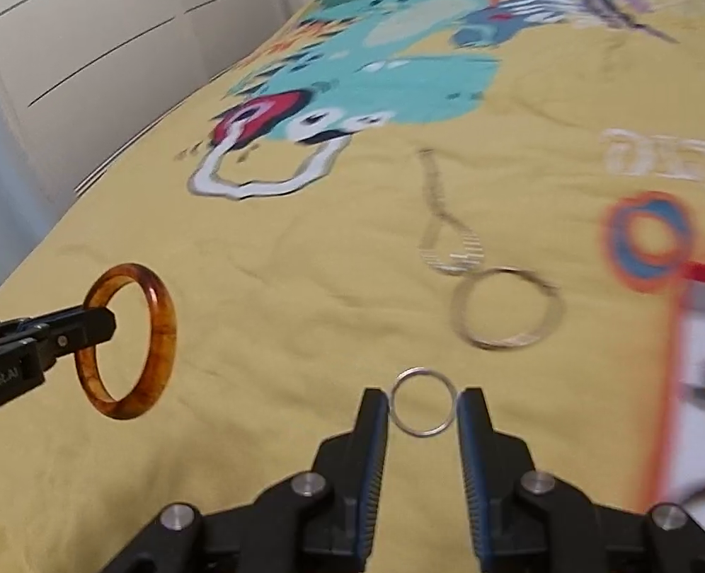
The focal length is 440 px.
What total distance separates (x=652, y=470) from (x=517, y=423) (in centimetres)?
7.9

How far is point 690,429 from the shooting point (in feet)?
0.570

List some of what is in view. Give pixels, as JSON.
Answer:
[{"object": "small silver ring", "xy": [421, 411]}]

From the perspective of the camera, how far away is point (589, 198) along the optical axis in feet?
1.039

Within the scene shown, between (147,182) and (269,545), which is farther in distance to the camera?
(147,182)

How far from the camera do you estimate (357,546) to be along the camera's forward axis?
2.65 inches

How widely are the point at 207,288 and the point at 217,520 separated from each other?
32.5cm

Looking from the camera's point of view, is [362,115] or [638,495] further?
[362,115]

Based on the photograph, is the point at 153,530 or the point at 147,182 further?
the point at 147,182

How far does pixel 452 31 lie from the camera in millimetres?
779

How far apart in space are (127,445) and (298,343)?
0.537ft

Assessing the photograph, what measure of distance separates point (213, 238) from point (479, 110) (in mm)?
341

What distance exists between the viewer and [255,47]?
64.86 inches

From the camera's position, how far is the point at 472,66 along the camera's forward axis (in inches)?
23.57

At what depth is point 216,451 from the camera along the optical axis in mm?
263

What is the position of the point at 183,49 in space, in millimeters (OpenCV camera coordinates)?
(-639, -834, 1313)

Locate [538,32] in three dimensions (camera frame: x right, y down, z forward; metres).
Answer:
(0.340, -0.499, 0.679)

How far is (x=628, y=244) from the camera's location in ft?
0.888
